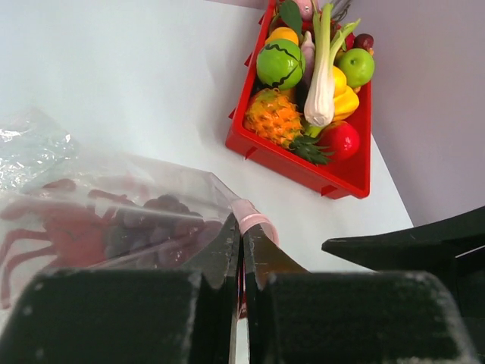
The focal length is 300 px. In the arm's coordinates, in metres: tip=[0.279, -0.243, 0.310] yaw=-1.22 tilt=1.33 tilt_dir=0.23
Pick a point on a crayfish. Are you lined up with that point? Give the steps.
Crayfish: pixel (64, 235)
Spot straight below the gripper: (142, 278)
Gap right in the image: about -0.098 m
Gap up in the image: about 0.047 m
Image right, in the arm's axes = (cos(yaw), sin(yaw)) = (cos(-1.22), sin(-1.22)) = (0.344, -0.939)
Image up, in the arm's axes = (-sin(yaw), cos(yaw)) = (0.939, 0.344)
Move = gap right * image right + gap up * image up = -0.098 * (0.344, -0.939) + 0.047 * (0.939, 0.344) = (0.010, 0.108) m
New position = tip + move = (0.279, -0.243) + (0.010, 0.108) = (0.289, -0.135) m
Length of the move = sqrt(0.010^2 + 0.108^2) = 0.108 m
Lined up (within 0.02 m)? 0.108 >= 0.02, so no
